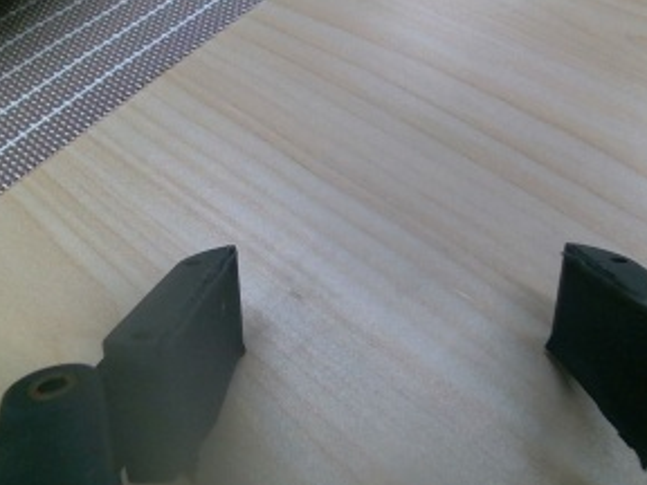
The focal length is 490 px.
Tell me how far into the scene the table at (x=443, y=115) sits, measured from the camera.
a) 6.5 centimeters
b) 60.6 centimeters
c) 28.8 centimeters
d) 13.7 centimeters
d
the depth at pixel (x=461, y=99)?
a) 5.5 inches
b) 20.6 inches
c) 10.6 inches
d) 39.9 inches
a
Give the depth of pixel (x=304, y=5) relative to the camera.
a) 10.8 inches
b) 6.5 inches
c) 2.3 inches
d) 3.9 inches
b
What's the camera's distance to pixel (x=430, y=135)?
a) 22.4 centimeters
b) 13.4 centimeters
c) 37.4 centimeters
b
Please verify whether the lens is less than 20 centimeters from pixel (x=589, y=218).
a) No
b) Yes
b
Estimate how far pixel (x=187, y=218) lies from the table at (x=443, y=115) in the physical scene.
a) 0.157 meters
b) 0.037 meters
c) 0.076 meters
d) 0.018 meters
c
